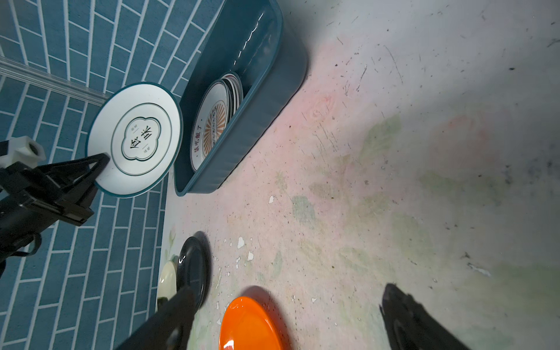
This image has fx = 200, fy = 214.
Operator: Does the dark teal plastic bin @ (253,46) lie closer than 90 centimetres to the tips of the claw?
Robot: yes
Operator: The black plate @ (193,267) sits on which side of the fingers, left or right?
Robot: left
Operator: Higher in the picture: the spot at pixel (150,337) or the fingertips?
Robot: the fingertips
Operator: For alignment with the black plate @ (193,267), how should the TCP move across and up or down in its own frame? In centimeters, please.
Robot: left: 19.9 centimetres; down: 26.7 centimetres
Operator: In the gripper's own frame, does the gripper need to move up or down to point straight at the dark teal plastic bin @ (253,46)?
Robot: up
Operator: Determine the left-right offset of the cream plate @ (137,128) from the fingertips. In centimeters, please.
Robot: left: 24.3 centimetres
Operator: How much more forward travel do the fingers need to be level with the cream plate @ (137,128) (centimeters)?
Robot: approximately 27.5 centimetres
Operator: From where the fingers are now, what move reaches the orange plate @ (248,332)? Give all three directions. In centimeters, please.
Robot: left: 5.1 centimetres; down: 22.4 centimetres; forward: 10.4 centimetres
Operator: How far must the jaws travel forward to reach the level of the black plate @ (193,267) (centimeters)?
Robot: approximately 25.2 centimetres
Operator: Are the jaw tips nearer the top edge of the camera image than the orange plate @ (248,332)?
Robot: yes
